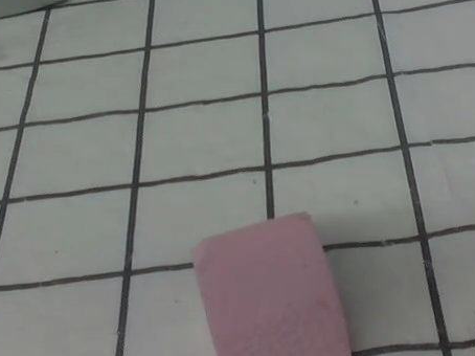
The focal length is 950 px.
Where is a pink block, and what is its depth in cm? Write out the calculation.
Pixel: (259, 264)
Opposite edges: (210, 326), (335, 290)
Apparent size = √((335 − 210)² + (326 − 290)²) = 130 px
Physical size ≈ 3.4 cm
Depth = focal length × physical size ÷ apparent size = 950 × 3.4 ÷ 130 = 24.8 cm
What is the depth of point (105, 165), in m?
0.350
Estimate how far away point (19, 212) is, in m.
0.340
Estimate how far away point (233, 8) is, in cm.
40.7
